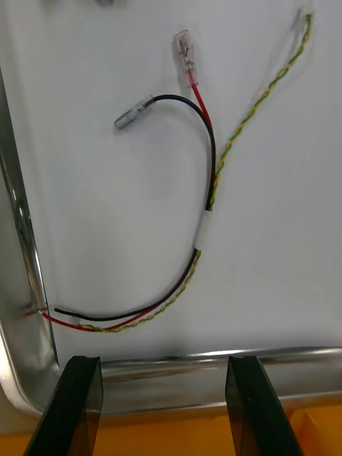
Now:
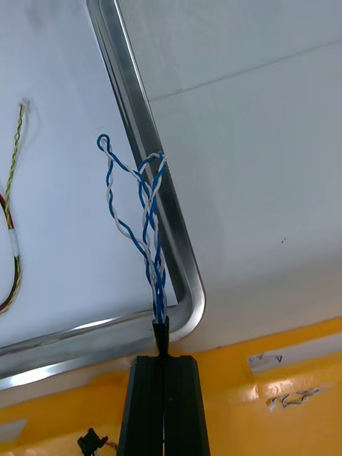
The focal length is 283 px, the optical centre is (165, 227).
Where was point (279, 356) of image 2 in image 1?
out of view
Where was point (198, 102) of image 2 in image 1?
out of view
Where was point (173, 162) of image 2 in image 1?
out of view
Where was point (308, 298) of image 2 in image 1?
out of view
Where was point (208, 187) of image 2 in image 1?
out of view
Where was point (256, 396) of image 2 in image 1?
out of view
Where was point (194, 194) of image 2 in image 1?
out of view
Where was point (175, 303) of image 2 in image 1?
out of view
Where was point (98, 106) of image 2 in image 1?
out of view
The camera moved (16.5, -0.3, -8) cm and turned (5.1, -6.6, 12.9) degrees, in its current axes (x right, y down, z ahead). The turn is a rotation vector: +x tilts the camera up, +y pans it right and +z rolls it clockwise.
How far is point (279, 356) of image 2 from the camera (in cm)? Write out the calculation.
In image 1: out of view, so can't triangulate
Depth by eye: about 22.1 cm
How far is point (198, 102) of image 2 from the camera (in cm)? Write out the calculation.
In image 1: out of view, so can't triangulate
Depth by eye: about 21.4 cm
